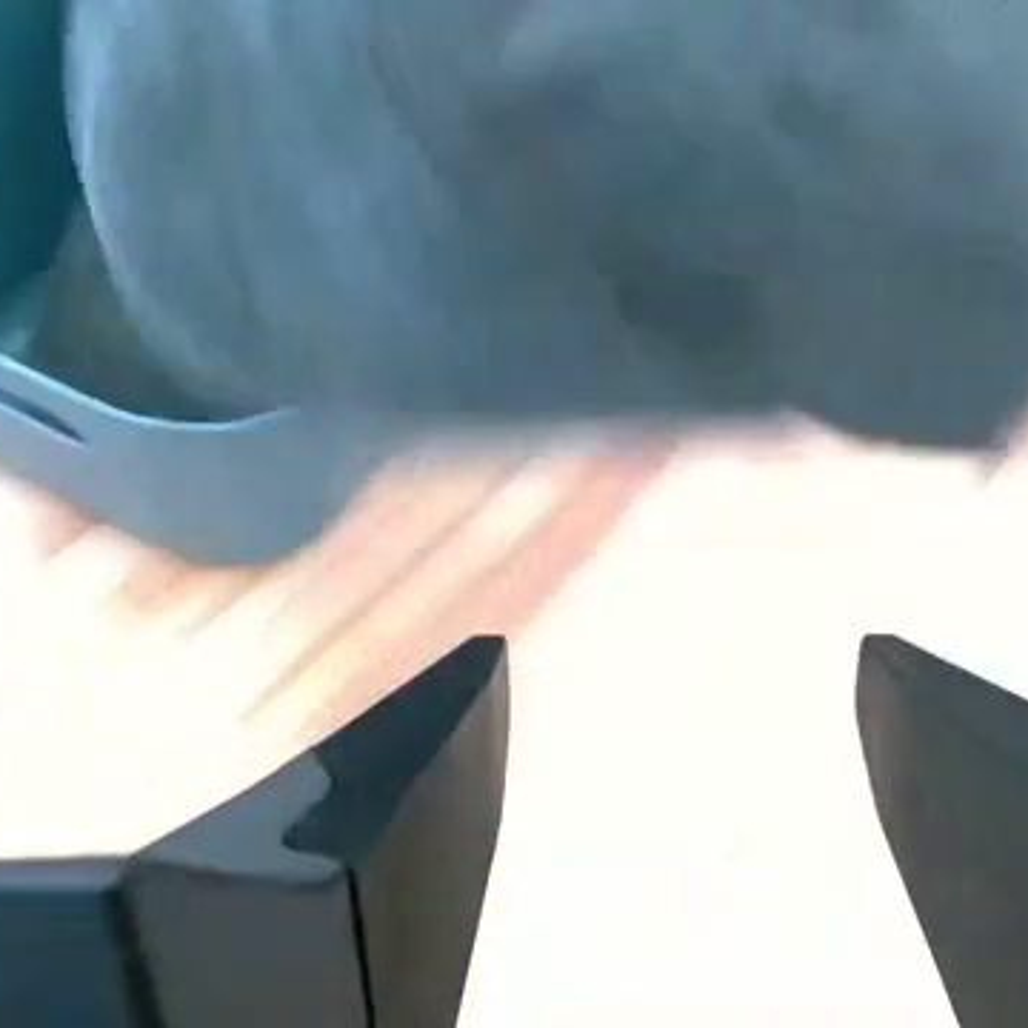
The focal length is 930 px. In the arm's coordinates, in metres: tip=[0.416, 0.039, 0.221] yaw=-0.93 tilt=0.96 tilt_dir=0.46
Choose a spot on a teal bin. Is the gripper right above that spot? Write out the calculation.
Teal bin: pixel (112, 429)
Spot straight below the gripper: (456, 970)
Error right in the image ≈ -0.114 m
Error up in the image ≈ 0.108 m
Image right, in the arm's axes = (cos(yaw), sin(yaw)) = (cos(-0.93), sin(-0.93)) = (0.598, -0.802)
Image up, in the arm's axes = (-sin(yaw), cos(yaw)) = (0.802, 0.598)
Move = error right · image right + error up · image up = -0.114 · (0.598, -0.802) + 0.108 · (0.802, 0.598) = (0.018, 0.156) m
Target = tip + move = (0.416, 0.039) + (0.018, 0.156) = (0.434, 0.195) m
Length of the move = √(0.018² + 0.156²) = 0.157 m
Lined up (within 0.02 m)? 0.157 ≥ 0.02, so no
